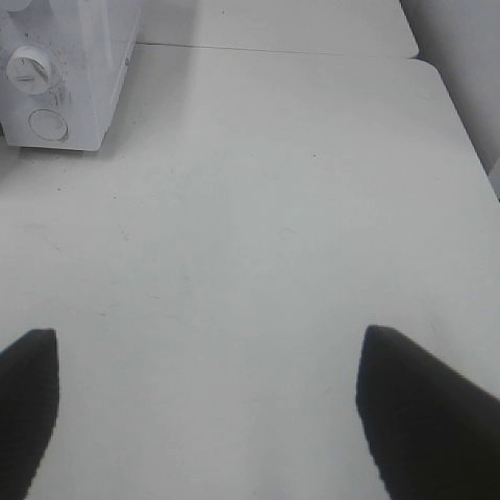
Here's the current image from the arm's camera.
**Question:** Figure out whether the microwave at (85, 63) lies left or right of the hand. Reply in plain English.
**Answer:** In the photo, the microwave at (85, 63) is found to the left of the gripper.

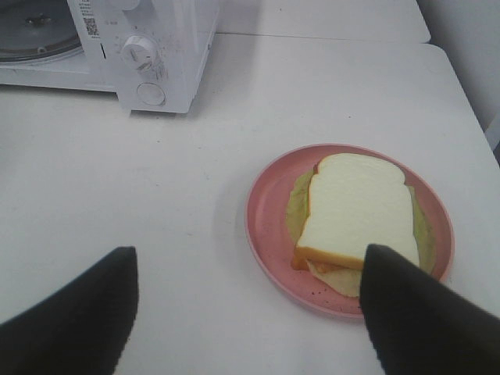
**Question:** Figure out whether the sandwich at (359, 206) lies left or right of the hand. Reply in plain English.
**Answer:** In the photo, the sandwich at (359, 206) is found to the right of the gripper.

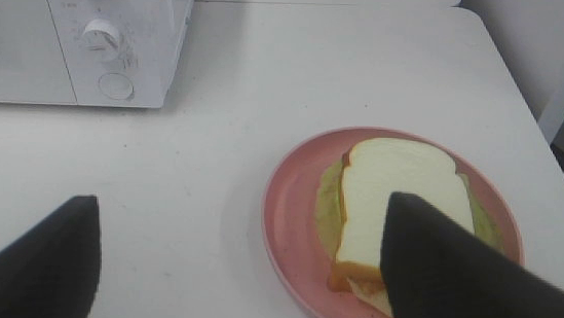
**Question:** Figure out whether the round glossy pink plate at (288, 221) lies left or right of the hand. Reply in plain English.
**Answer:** In the photo, the round glossy pink plate at (288, 221) is found to the right of the gripper.

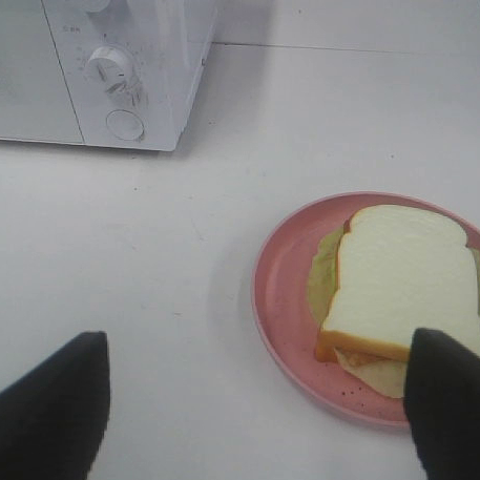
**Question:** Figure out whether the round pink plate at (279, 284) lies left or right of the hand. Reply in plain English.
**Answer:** In the photo, the round pink plate at (279, 284) is found to the right of the gripper.

